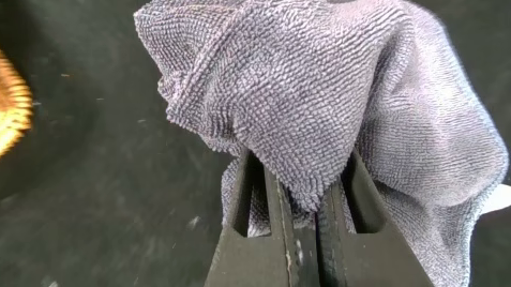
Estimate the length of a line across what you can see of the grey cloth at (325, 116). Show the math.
Physical span ≈ 5.9 cm
Edges: (282, 181), (403, 0)
Apparent span = √((403 − 282)² + (181 − 0)²) = 218 px
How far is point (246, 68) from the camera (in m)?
0.08
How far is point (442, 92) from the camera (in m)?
0.11
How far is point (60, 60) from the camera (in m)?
0.18
